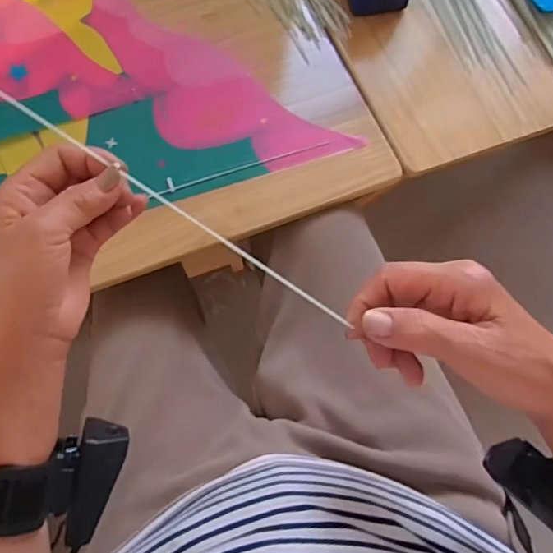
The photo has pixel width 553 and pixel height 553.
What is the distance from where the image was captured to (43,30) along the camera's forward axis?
1.931 ft

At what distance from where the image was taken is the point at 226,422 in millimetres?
477

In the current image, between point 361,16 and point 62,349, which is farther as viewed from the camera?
point 361,16

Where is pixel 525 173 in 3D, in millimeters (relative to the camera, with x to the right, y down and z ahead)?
(567, -244, 1239)

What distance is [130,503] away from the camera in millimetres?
448

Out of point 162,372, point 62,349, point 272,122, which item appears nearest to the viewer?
point 62,349

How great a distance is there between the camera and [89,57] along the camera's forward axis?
1.921 ft

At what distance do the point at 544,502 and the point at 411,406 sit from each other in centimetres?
12.6

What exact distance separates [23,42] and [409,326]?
0.571 metres

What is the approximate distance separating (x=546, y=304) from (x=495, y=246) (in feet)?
0.557

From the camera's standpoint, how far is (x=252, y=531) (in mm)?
351

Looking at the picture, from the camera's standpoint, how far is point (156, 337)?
0.547 meters

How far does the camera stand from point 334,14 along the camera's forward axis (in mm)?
626

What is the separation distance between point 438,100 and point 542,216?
765 millimetres

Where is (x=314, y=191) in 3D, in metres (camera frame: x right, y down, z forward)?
(0.039, -0.095, 0.565)

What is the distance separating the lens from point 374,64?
0.616m

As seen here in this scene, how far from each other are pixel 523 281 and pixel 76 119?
3.680 ft

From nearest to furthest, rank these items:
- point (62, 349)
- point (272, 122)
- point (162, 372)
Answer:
point (62, 349) → point (162, 372) → point (272, 122)

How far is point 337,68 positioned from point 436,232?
2.667ft

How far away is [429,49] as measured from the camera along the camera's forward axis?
0.628m

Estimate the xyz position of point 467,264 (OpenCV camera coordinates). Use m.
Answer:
(0.107, -0.008, 0.310)

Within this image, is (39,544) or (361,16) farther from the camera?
(361,16)

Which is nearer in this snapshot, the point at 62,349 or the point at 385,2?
the point at 62,349
